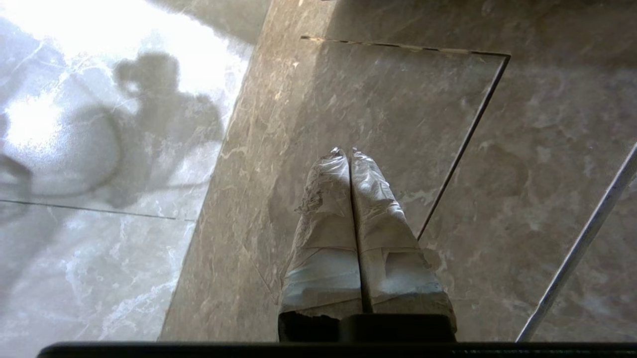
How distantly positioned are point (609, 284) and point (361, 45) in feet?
0.87

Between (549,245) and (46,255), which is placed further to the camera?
(46,255)

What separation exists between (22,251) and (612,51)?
66.4 centimetres

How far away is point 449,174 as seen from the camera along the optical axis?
219 mm

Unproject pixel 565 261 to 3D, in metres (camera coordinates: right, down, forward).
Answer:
(0.129, 0.042, 0.163)

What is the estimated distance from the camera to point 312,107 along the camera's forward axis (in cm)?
36.4

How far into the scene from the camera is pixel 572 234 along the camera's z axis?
0.535ft

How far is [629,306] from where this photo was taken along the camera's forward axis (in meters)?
0.14

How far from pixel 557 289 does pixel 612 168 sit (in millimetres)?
67

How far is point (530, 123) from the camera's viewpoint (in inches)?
7.32

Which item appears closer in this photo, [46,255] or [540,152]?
[540,152]

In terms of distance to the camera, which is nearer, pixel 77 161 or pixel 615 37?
pixel 615 37

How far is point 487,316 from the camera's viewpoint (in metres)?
0.19

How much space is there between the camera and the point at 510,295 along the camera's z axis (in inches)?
7.08

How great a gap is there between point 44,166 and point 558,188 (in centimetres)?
55.3

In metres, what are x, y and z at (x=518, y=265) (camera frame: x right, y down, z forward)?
(0.114, 0.048, 0.179)

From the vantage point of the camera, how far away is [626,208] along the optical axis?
0.15 metres

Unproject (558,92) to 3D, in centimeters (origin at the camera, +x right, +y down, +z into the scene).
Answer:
(13.6, -4.9, 17.8)

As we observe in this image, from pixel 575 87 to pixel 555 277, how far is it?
4.08 inches

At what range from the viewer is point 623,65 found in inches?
6.24

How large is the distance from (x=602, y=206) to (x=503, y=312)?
7.6 centimetres
